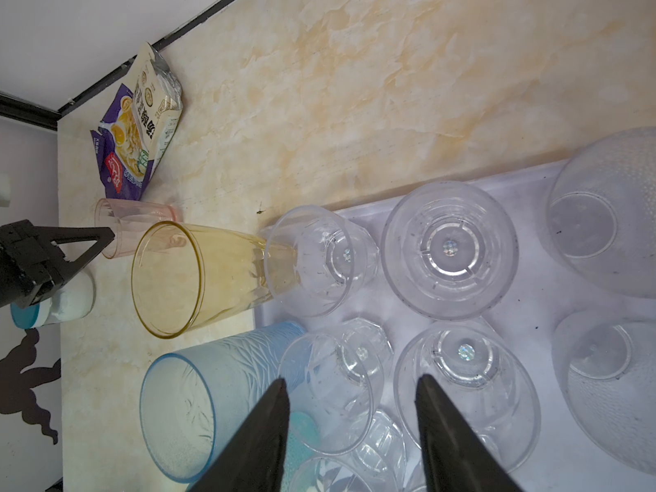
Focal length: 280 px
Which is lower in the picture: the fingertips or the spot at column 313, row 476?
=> The spot at column 313, row 476 is lower in the picture.
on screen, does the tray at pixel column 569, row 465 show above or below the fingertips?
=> In the 2D image, the tray at pixel column 569, row 465 is below the fingertips.
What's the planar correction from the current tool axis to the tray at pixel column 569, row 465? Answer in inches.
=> You'd move 6.8 in to the right and 6.4 in down.
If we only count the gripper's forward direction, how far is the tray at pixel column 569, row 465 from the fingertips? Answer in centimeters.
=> Roughly 5.3 cm ahead of the tips.
